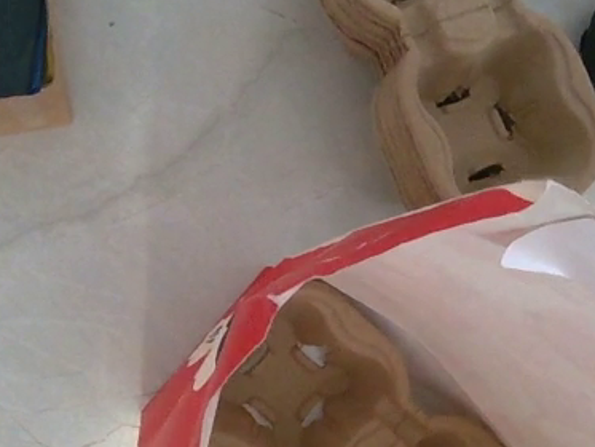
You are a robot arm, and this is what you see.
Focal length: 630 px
Question: For this image, determine the depth of the surface at (x=96, y=278).
1. 34.7 centimeters
2. 75.3 centimeters
Answer: 1.

Question: What's the camera's distance to the surface at (x=131, y=318)?
1. 72.5 centimeters
2. 16.7 centimeters
3. 34.8 centimeters
4. 8.0 centimeters
Answer: 3.

Question: Checking: how far is the surface at (x=404, y=173) from the surface at (x=126, y=79)?
1. 48.6 centimeters
2. 17.0 centimeters
3. 10.0 centimeters
4. 28.7 centimeters
Answer: 2.

